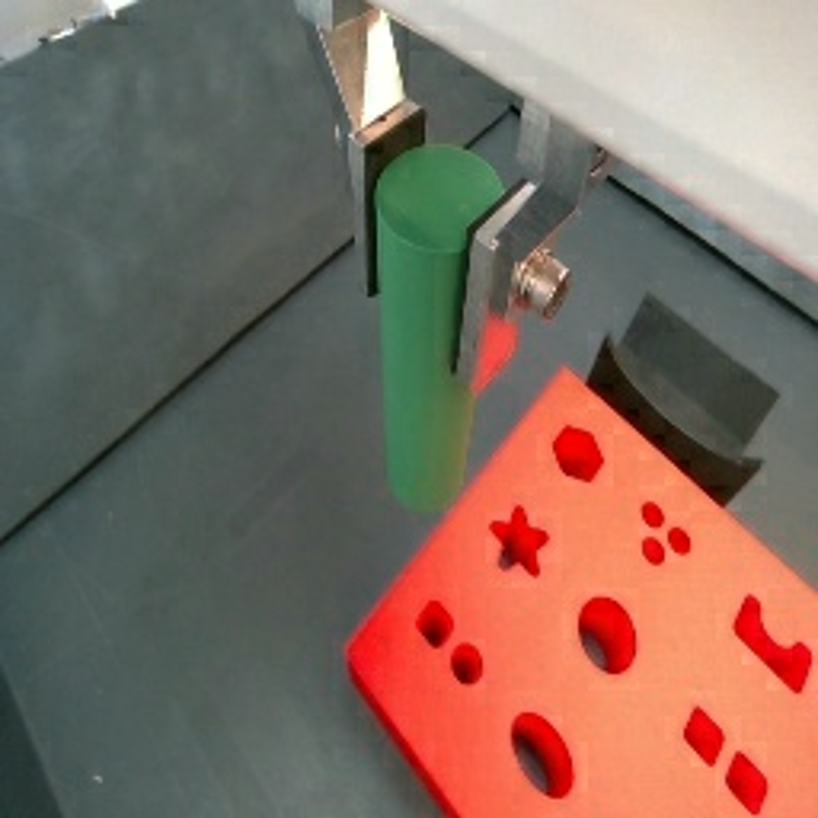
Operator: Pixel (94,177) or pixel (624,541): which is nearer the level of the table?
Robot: pixel (624,541)
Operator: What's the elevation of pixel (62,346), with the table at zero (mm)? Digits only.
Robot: 54
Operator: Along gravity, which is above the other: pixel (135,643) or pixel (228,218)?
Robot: pixel (228,218)
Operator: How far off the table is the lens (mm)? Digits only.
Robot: 350
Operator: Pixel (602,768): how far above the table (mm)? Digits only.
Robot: 50
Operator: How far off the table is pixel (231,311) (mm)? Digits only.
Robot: 18
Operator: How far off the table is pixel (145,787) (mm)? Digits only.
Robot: 0
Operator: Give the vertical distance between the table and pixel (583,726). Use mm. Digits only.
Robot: 50
